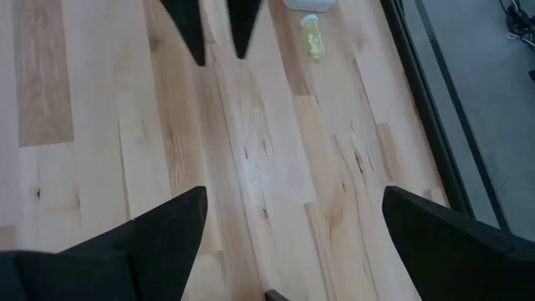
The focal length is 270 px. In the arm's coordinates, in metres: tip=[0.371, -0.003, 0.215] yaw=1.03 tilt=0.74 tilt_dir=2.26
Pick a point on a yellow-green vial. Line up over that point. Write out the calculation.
Yellow-green vial: pixel (309, 22)
Spot straight below the gripper: (224, 229)
Gap right in the image ≈ 0.109 m
Gap up in the image ≈ 0.304 m
Image right, in the arm's axes = (cos(yaw), sin(yaw)) = (cos(1.03), sin(1.03)) = (0.515, 0.857)
Image up, in the arm's axes = (-sin(yaw), cos(yaw)) = (-0.857, 0.515)
Move = gap right × image right + gap up × image up = 0.109 × (0.515, 0.857) + 0.304 × (-0.857, 0.515) = (-0.204, 0.250) m
Goal = tip + move = (0.371, -0.003) + (-0.204, 0.250) = (0.167, 0.247) m
Length of the move = √((-0.204)² + 0.250²) = 0.323 m
Lined up to begin with (within 0.02 m)? 0.323 ≥ 0.02, so no
